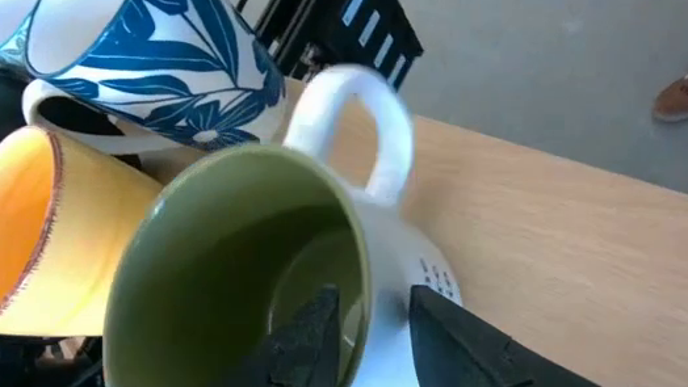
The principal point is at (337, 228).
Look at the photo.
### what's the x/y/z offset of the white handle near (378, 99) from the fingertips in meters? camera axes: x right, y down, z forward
(0.004, -0.063, 0.034)

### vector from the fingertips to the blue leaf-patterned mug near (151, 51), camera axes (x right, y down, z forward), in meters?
(-0.086, -0.092, 0.063)

